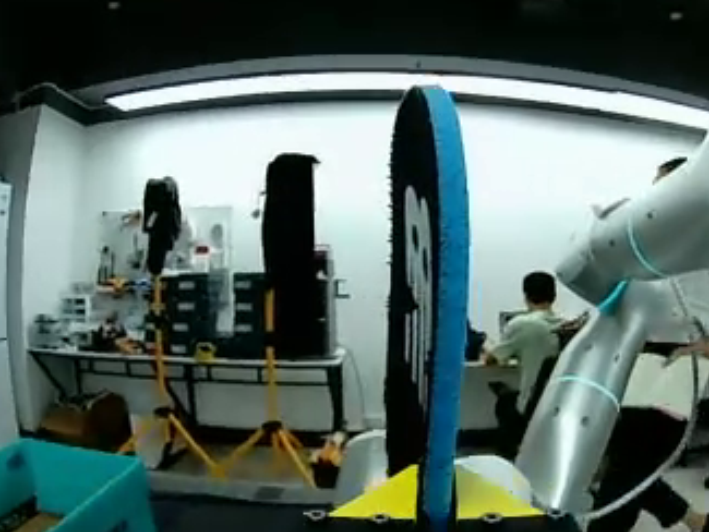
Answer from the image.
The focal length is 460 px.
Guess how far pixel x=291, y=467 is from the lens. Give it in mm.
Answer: 2529 mm
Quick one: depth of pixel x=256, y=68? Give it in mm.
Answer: 2946 mm
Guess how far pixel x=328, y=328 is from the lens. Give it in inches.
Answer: 107.7 in
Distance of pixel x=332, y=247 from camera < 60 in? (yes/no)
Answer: no
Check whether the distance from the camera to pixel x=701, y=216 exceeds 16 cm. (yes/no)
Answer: yes
